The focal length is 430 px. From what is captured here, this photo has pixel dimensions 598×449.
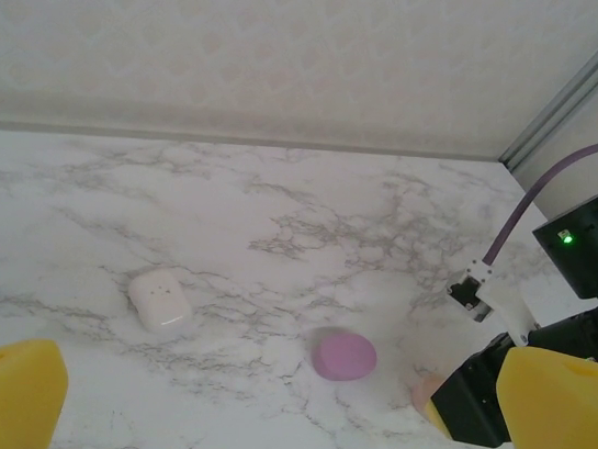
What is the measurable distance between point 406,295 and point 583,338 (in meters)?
0.22

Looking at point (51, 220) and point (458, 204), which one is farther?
point (458, 204)

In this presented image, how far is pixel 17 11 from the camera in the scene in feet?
1.30

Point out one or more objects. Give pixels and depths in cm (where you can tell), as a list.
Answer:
- white case [159,299]: 36.9 cm
- purple cable [545,178]
- green light [565,235]: 30.0 cm
- table [258,191]: 53.6 cm

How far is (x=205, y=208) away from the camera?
48.6 cm

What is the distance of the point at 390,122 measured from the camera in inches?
27.42

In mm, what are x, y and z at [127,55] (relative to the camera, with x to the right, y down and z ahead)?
(-189, -186, 466)

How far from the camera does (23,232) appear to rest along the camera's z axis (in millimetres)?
383

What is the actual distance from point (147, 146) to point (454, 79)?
463 millimetres

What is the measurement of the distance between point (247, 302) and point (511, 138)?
2.207ft

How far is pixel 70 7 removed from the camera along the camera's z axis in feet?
1.34

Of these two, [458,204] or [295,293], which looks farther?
[458,204]

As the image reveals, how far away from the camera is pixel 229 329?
0.40 m

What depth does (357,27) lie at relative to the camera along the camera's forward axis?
53.3 centimetres

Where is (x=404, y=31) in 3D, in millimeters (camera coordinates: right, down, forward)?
(134, -247, 562)

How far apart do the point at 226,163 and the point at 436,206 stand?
32.3 cm

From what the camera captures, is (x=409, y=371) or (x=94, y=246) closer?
(x=94, y=246)

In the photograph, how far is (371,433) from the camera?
1.269 feet
